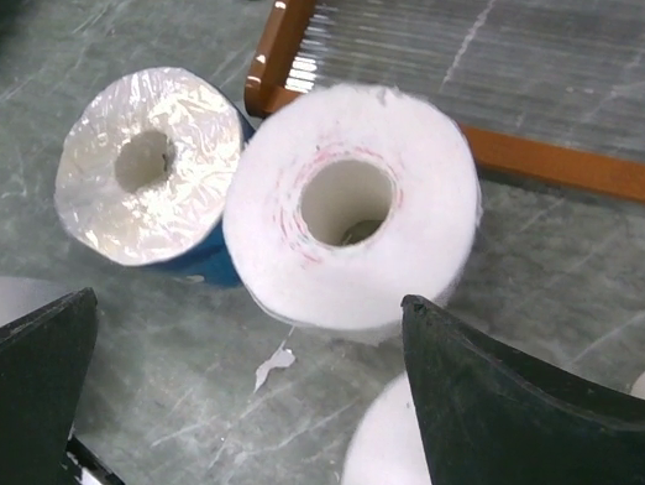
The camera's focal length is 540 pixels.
(1) Which side of the image would the blue roll near 158,135 move toward on its way to the plain white roll near 355,160, the left or the right?
Solution: Right.
(2) Is the plain white roll near 355,160 narrow enough for a parallel gripper with a 20 centimeters stroke?
Solution: Yes.
